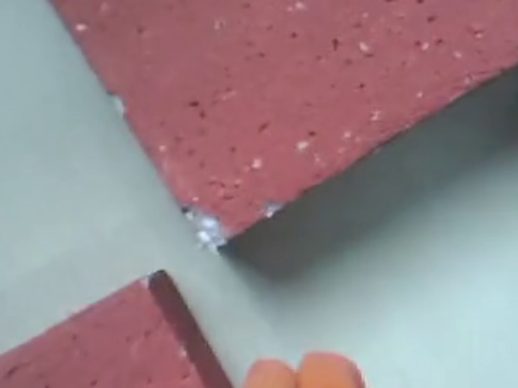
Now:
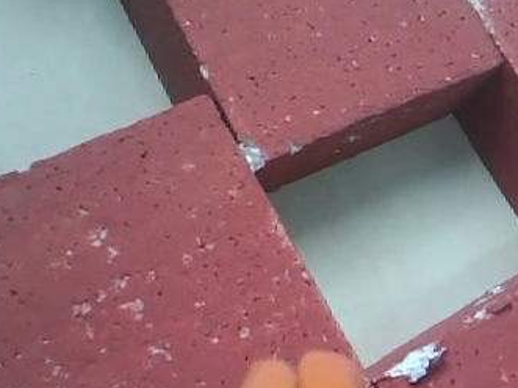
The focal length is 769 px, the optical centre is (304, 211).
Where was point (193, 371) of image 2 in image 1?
out of view
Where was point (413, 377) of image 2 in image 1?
out of view
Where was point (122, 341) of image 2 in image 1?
out of view
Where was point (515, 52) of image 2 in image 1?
out of view
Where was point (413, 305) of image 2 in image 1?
out of view
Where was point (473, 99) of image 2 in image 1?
out of view
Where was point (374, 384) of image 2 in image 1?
out of view
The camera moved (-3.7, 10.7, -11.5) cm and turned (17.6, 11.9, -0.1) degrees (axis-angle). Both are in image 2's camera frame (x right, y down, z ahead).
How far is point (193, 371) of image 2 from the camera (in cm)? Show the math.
Same point in image 1: out of view, so can't triangulate
Depth by eye ≈ 23.8 cm
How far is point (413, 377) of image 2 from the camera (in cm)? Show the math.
Same point in image 1: out of view, so can't triangulate
Depth by eye ≈ 25.5 cm
